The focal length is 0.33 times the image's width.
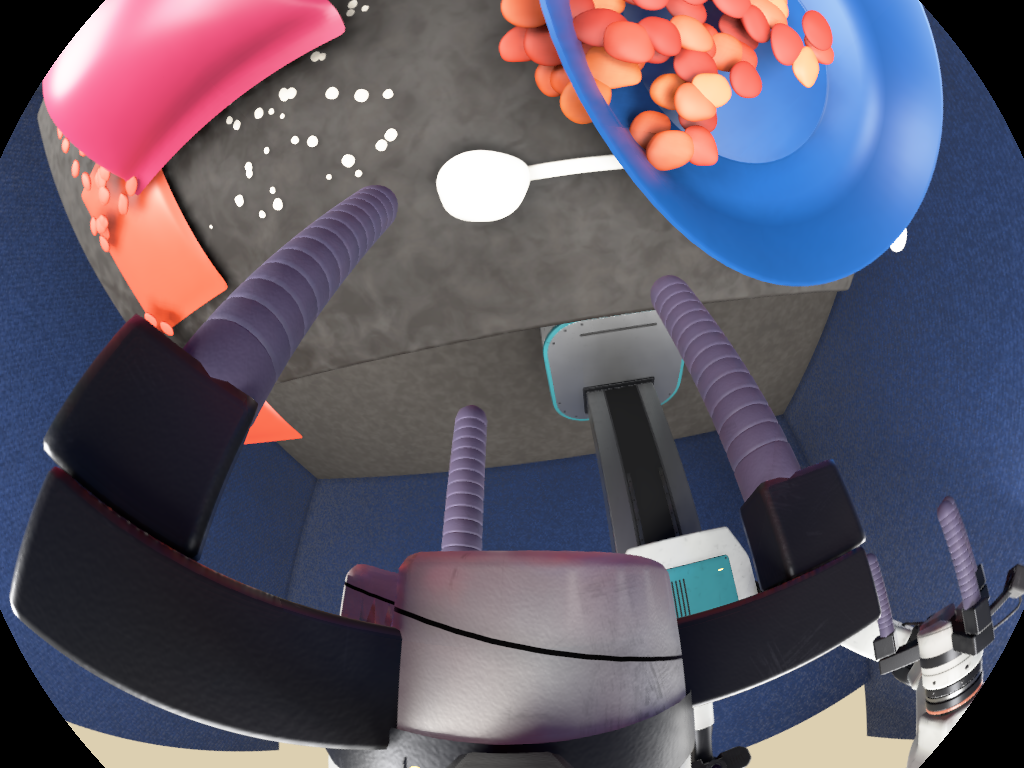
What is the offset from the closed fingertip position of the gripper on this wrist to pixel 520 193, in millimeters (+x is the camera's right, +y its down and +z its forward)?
(10, -147, 143)

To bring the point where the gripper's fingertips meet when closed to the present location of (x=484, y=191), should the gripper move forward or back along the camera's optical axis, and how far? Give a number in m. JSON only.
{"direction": "forward", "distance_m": 0.136}

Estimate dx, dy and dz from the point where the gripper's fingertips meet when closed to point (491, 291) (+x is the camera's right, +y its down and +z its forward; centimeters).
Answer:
(-2.3, -7.8, 24.9)

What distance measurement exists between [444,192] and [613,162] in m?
0.165

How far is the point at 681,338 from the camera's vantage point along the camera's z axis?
0.100m

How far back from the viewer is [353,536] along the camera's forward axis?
1.869 metres

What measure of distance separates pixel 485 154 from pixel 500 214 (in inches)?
2.42

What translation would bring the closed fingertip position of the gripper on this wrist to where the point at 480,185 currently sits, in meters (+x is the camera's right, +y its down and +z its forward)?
(-0.027, -0.149, 0.131)

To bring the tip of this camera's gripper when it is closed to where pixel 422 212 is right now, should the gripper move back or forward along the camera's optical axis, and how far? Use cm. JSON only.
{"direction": "forward", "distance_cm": 17.6}

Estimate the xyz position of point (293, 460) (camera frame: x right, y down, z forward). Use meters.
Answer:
(-1.579, 0.553, 2.042)

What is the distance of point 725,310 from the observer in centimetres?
121.9

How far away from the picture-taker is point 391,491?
206.8cm

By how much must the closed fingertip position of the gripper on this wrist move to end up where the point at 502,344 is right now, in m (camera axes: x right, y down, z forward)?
(-0.037, -0.129, 1.225)

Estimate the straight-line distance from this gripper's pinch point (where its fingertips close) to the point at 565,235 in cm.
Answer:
24.4

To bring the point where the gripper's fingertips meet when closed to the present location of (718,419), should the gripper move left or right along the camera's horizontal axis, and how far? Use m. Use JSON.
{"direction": "right", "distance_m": 0.057}

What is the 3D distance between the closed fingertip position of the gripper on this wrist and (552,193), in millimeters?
235

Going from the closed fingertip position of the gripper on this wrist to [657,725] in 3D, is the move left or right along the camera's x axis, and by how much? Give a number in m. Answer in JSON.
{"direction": "right", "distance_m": 0.020}

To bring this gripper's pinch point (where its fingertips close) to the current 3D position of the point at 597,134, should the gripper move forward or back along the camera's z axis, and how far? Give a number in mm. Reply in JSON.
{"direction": "forward", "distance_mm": 117}

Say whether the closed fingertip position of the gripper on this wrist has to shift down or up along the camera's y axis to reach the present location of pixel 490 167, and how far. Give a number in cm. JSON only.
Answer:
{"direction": "up", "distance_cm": 16.2}

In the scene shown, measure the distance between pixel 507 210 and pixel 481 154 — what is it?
0.061 m
